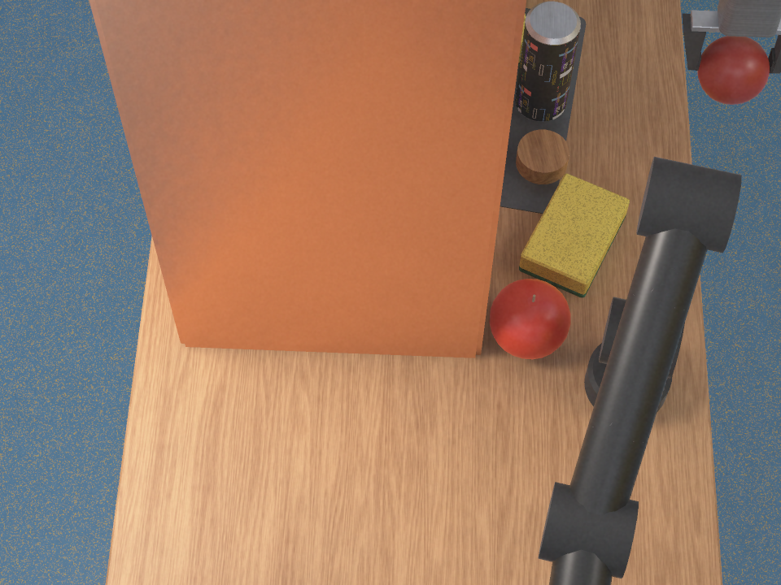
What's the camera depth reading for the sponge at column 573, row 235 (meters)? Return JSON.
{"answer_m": 1.42}
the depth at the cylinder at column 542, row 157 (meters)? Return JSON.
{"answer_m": 1.48}
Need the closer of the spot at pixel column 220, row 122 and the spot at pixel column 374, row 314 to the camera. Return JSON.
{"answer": "spot at pixel column 220, row 122"}
